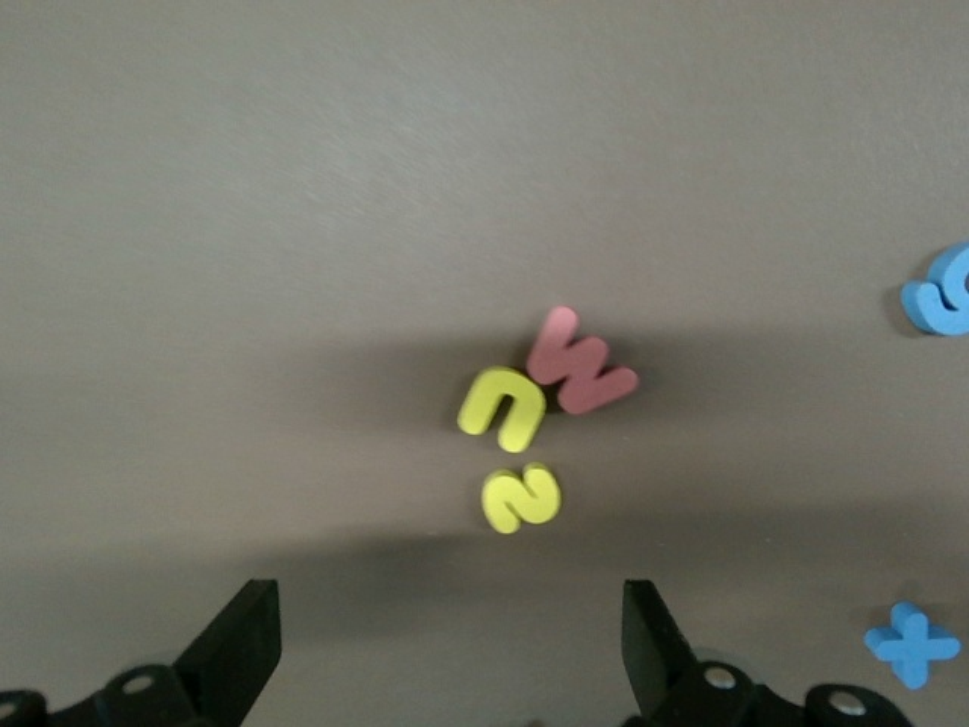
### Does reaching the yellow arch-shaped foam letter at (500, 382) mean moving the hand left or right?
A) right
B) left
A

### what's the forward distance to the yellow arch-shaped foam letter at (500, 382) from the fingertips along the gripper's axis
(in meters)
0.028 m

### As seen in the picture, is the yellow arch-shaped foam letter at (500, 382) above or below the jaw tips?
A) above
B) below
A

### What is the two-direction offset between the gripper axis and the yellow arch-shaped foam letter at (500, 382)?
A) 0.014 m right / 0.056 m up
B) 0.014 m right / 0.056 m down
A

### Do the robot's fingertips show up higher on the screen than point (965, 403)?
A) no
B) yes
A

